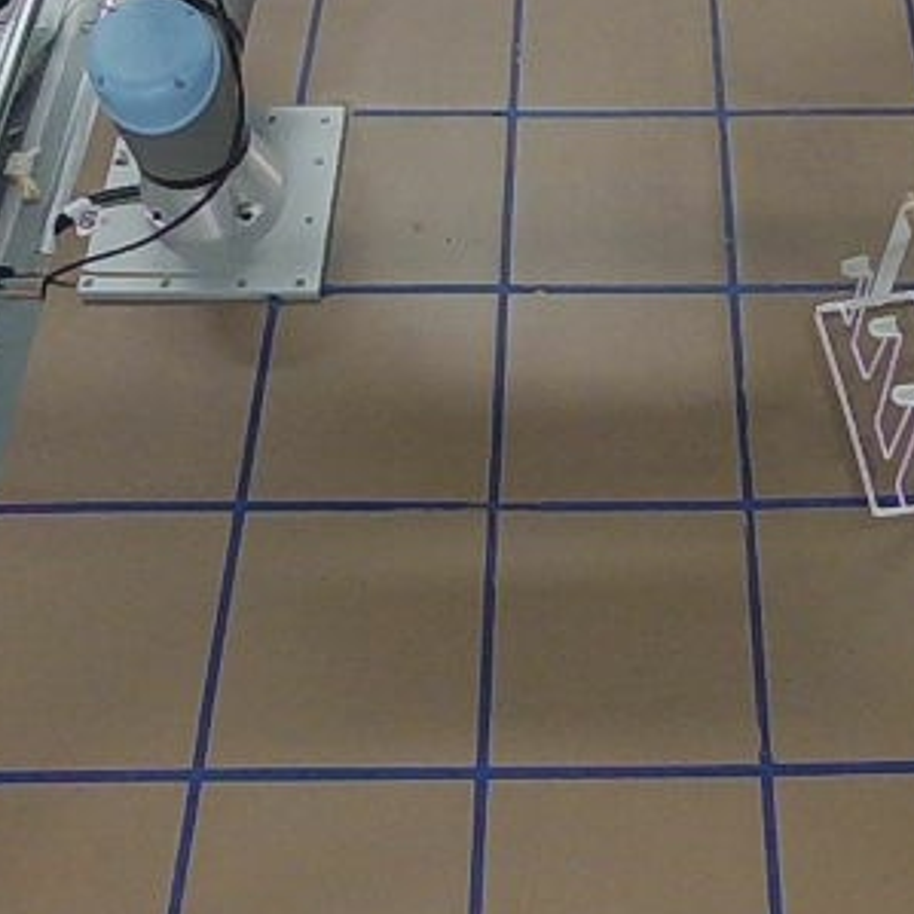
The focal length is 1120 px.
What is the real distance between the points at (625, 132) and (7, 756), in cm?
86.1
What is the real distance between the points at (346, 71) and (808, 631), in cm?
82.8
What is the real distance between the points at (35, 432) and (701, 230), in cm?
70.5
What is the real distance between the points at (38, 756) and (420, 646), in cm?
33.1
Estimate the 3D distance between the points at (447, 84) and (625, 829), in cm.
83.7
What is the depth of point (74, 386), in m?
1.12
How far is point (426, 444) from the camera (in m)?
1.09
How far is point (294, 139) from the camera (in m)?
1.27
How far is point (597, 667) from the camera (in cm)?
98.9
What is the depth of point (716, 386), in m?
1.12
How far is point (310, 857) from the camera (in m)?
0.91
